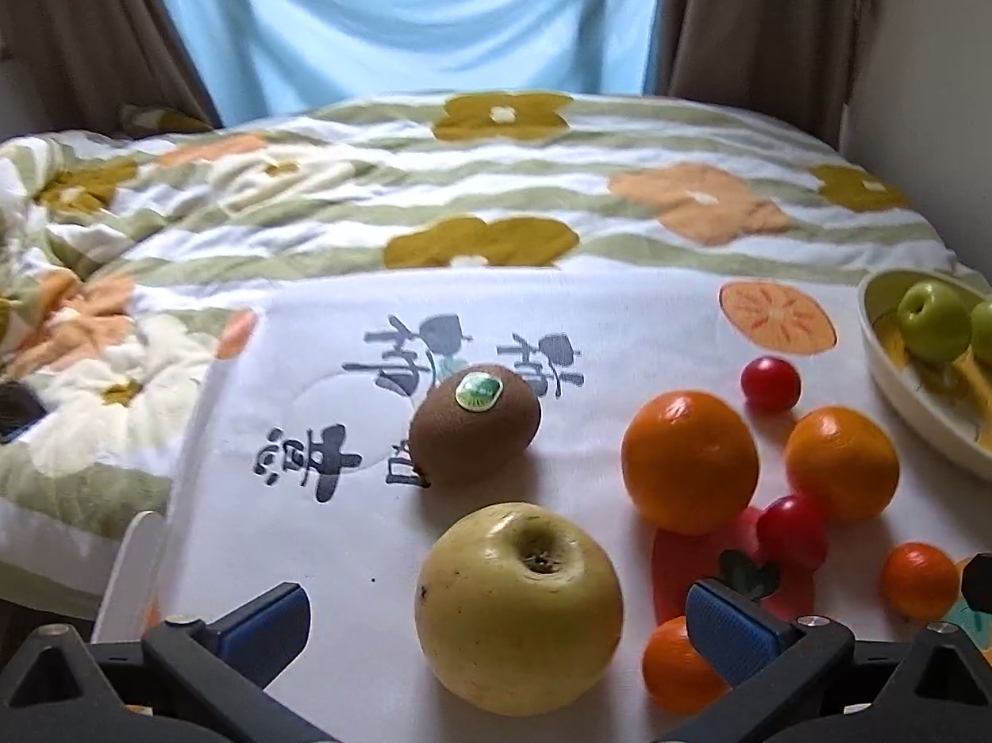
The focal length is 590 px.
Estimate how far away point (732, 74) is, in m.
1.198
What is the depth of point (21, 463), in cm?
50.7
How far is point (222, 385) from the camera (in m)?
0.311
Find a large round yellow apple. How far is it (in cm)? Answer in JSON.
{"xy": [519, 610], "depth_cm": 17.2}
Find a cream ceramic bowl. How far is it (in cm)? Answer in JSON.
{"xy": [982, 457], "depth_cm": 23.7}
